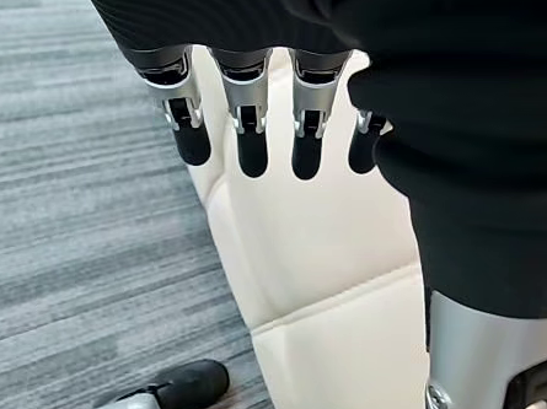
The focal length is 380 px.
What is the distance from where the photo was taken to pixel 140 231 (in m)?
0.625

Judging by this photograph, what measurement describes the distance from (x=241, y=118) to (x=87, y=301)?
1.669 feet

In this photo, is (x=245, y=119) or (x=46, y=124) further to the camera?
(x=46, y=124)

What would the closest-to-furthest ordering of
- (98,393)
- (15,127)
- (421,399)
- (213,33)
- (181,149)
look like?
(213,33) → (181,149) → (421,399) → (98,393) → (15,127)

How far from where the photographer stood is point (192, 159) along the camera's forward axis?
0.595 ft

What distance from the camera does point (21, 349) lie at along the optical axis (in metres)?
0.520

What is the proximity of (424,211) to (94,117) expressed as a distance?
0.726 meters

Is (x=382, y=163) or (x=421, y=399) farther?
(x=421, y=399)

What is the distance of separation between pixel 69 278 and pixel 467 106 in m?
0.629

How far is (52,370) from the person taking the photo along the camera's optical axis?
0.517 metres

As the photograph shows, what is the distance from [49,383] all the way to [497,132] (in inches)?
24.54

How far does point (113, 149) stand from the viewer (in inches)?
26.60

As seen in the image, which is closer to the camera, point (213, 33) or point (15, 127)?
point (213, 33)

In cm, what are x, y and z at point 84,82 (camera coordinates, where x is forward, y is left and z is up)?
(71.6, 33.3, 21.1)

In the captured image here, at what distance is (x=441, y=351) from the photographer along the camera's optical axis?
76 millimetres

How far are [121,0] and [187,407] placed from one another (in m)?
0.545

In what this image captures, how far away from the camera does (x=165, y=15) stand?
81 millimetres

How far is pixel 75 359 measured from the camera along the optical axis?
0.529 metres

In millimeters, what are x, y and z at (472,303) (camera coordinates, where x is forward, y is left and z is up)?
(65, -35, -17)

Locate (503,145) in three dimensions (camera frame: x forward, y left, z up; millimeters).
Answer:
(51, -30, 8)

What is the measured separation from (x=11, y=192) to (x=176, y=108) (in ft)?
1.919

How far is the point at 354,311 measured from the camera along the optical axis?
10.31 inches

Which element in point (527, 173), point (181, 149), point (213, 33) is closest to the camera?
point (527, 173)
